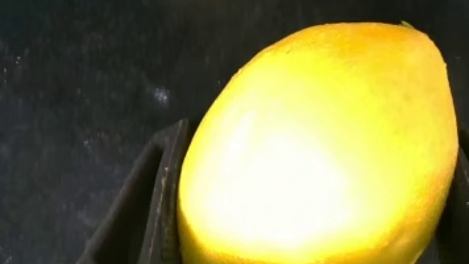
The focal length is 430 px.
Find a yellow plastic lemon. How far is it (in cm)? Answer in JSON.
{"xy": [320, 160], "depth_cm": 8.3}
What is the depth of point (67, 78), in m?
0.122
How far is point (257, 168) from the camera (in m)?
0.085
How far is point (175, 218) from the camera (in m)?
0.096
